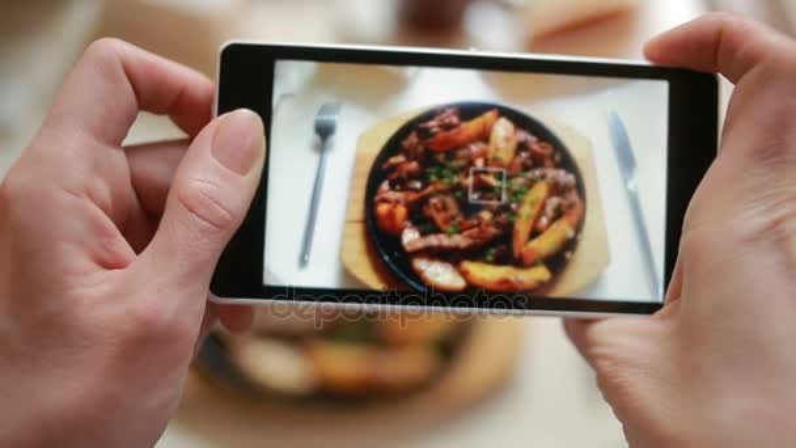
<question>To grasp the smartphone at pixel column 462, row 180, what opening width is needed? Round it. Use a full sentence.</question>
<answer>The physical width of the smartphone at pixel column 462, row 180 comes out to 7 cm.</answer>
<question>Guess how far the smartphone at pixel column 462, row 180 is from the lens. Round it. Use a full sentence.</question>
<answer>The range from the camera to the smartphone at pixel column 462, row 180 is 31 cm.</answer>
